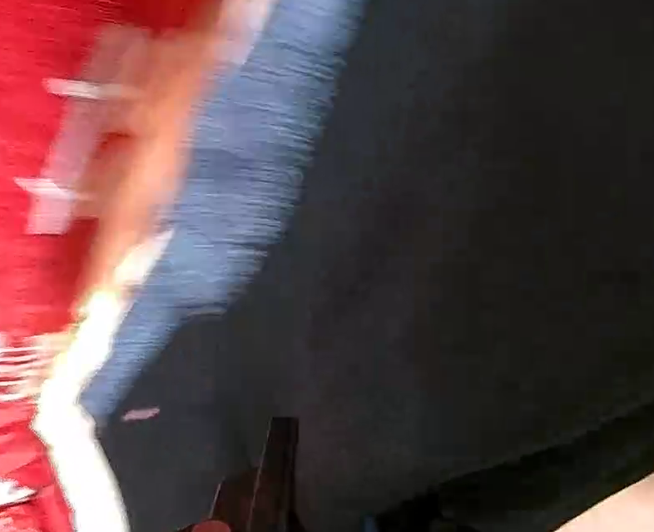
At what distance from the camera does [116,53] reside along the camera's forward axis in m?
0.186

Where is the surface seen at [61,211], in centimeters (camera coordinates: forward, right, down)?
(25.2, -14.3, -3.2)

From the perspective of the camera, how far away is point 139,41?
187 millimetres

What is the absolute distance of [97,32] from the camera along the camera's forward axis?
6.84 inches

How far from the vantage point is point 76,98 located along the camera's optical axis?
0.641ft

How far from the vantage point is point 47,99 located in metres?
0.191

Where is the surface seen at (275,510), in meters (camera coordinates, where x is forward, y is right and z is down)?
(0.087, -0.009, 0.045)

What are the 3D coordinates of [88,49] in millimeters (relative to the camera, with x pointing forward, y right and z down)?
(178, -94, -88)

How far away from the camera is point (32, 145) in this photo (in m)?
0.210

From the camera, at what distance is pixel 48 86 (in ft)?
0.610

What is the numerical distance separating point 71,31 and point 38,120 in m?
0.050

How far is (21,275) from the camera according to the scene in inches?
11.60

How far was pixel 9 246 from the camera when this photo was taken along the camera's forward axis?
26.8 centimetres
